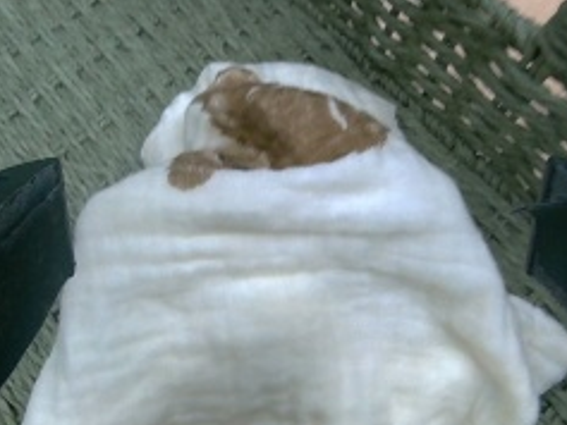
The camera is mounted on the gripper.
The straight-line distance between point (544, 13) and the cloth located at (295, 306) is 17.4 centimetres.
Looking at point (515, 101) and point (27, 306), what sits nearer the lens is point (27, 306).
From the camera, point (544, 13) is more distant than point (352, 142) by 8.0 centimetres.
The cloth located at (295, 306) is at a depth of 14.0 centimetres.
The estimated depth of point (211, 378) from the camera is 13.6 centimetres.
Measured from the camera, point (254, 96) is 14.9 centimetres away.
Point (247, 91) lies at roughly 15.0 centimetres from the camera.
